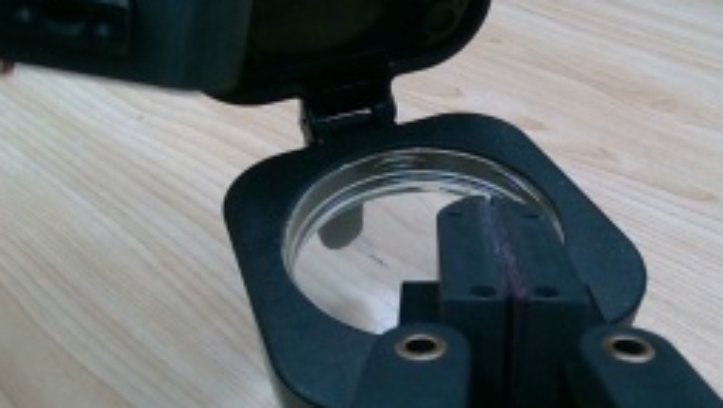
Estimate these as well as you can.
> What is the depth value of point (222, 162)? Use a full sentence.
The distance between the lens and point (222, 162) is 29 centimetres.
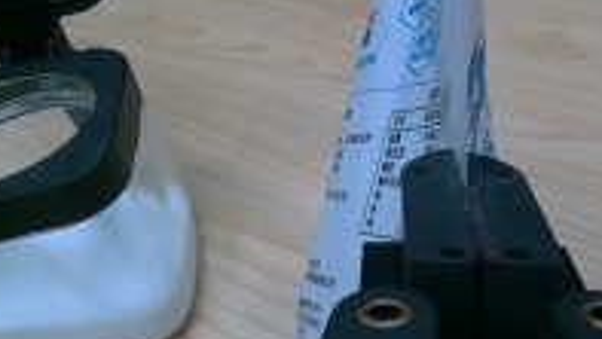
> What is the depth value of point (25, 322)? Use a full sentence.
The distance between the lens and point (25, 322) is 22 centimetres.
